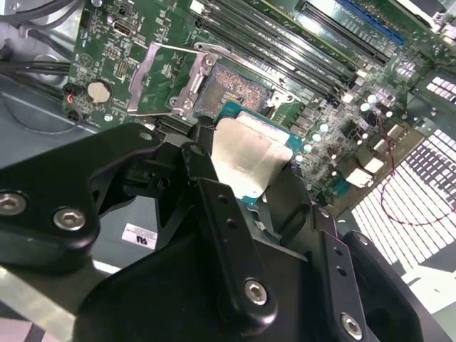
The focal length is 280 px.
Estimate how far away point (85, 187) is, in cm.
6.9
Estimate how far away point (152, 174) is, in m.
0.101
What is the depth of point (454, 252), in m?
0.188
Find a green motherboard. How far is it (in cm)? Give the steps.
Pixel: (330, 69)
Opposite edges: (67, 98), (406, 98)
Span in the image = 406 - 67 = 339 px
Physical span: about 31.4 cm
Distance = focal length * physical span / span in the image = 280 * 31.4 / 339 = 25.9 cm
